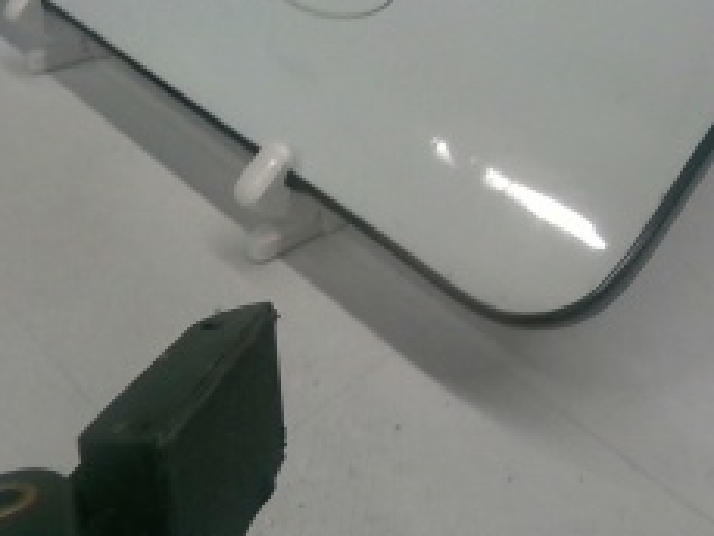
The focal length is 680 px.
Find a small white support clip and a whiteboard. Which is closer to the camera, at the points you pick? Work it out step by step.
Small white support clip: pixel (294, 216), depth ≈ 22.5 cm
Whiteboard: pixel (500, 82), depth ≈ 19.2 cm
Depths: 19.2 < 22.5
Closer: whiteboard
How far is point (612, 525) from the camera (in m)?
0.17
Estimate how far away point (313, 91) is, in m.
0.22
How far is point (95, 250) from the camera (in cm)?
22.8
